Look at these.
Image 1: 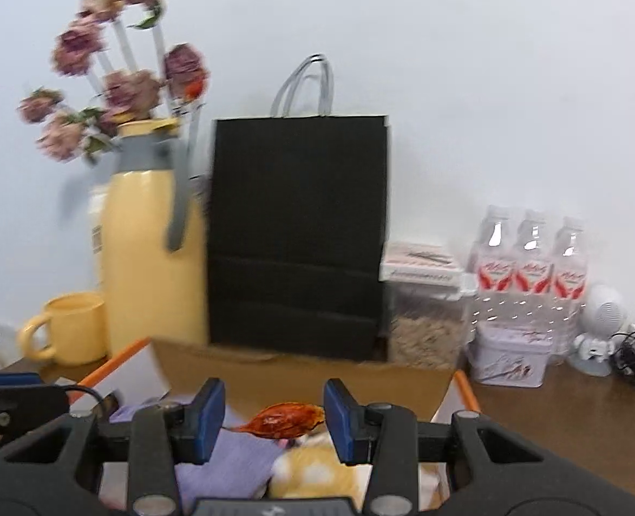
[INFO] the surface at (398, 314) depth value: 513mm
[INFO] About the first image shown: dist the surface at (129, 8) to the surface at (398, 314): 768mm
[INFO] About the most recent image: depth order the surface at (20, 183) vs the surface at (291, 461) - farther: the surface at (20, 183)
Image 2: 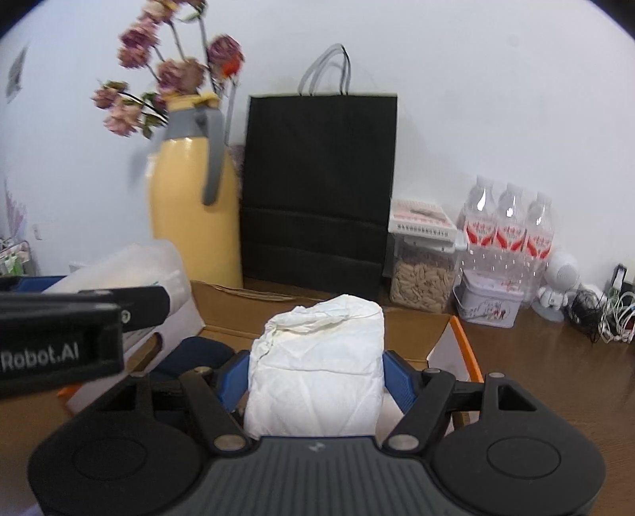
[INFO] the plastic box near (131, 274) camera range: 122mm
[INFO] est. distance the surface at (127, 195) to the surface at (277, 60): 561mm
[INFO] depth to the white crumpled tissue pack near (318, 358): 118mm
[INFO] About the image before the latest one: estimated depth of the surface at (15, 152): 779mm
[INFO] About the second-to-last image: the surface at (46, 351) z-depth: 444mm
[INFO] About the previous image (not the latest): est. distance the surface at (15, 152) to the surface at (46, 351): 653mm
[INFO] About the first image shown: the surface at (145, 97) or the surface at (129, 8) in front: the surface at (145, 97)
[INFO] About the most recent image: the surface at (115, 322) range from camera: 70mm
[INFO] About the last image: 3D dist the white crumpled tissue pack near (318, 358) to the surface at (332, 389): 14mm
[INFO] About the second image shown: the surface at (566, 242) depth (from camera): 439mm
